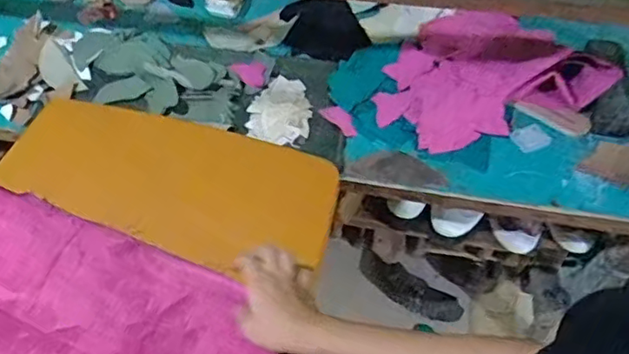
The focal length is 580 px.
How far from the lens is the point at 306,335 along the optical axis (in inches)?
21.15

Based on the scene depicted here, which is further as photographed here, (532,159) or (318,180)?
(532,159)

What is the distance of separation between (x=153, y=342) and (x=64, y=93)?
57.4 cm

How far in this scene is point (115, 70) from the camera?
3.330 ft

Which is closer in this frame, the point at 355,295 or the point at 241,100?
the point at 241,100

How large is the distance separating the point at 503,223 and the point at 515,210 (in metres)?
0.14

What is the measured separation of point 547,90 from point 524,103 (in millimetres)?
38

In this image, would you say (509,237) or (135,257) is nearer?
(135,257)

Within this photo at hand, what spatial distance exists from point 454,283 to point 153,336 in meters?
1.04

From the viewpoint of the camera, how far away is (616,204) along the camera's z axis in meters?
0.93

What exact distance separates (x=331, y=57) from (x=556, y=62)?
0.36 m

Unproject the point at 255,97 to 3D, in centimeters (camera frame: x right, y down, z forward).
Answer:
(-10.3, -13.5, 99.9)

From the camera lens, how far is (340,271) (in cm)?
143.9

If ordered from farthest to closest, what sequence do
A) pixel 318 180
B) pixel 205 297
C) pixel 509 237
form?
pixel 509 237 → pixel 318 180 → pixel 205 297

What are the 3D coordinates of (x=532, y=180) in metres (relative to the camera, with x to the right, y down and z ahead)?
(0.327, 0.007, 0.951)

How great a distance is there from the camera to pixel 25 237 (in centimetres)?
67.4

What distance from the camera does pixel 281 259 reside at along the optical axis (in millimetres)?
628

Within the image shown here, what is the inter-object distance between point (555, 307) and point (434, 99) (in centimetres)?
53.5

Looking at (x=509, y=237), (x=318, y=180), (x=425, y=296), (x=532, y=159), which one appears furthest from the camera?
(x=425, y=296)

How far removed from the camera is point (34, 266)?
0.67m

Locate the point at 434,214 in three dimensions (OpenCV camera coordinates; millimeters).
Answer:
(210, 68, 1086)

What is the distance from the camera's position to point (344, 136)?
3.218ft

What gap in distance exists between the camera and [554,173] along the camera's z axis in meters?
0.96
